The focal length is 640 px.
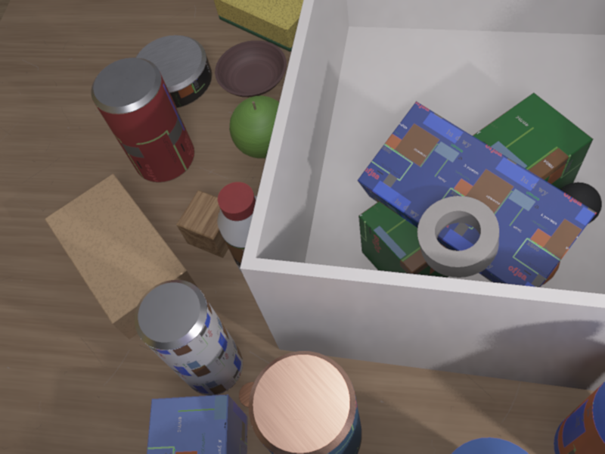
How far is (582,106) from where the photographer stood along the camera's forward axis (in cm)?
65.0

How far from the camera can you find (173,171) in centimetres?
65.7

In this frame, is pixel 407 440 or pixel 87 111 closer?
pixel 407 440

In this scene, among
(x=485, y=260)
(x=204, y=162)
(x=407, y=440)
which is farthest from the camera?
(x=204, y=162)

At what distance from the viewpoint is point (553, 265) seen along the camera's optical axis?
1.497 feet

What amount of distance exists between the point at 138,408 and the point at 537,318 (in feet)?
1.127

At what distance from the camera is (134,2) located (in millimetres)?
813

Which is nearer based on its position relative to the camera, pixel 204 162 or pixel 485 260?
pixel 485 260

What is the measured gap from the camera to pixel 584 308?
1.260 ft

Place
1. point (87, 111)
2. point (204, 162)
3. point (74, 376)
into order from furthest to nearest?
1. point (87, 111)
2. point (204, 162)
3. point (74, 376)

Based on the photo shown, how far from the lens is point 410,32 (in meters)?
0.728

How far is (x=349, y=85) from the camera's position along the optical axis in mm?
700

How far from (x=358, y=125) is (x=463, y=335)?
28.9cm

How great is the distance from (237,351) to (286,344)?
0.137 ft

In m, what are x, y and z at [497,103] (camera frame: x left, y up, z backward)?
(-0.203, 0.129, -0.665)

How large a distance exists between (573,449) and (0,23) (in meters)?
0.808

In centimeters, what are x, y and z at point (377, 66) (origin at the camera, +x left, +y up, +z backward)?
(-8.3, 17.7, -70.9)

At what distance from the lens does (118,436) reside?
548 millimetres

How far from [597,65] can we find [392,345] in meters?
0.393

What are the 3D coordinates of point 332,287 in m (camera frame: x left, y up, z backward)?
(-0.020, -0.040, -0.422)

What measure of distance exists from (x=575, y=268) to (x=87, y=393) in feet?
1.472

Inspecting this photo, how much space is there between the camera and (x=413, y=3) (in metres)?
0.698
